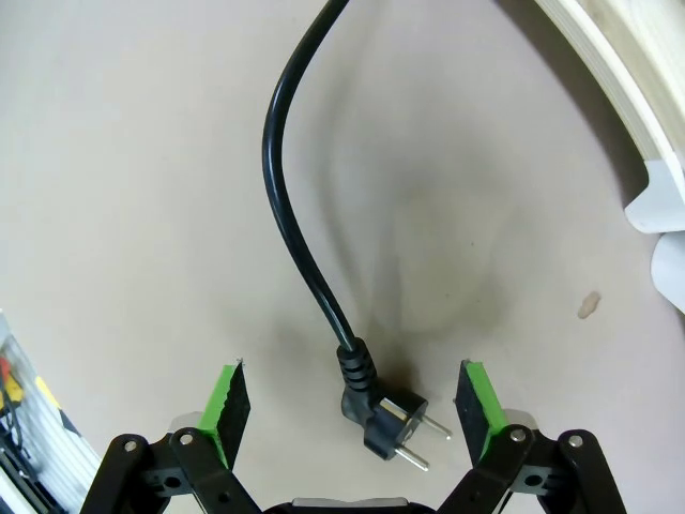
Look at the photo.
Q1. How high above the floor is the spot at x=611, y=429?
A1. 0.000 m

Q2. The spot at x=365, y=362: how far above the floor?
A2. 0.031 m

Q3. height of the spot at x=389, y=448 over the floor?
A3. 0.033 m

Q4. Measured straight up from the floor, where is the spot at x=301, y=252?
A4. 0.051 m

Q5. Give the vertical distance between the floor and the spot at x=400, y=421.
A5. 0.031 m

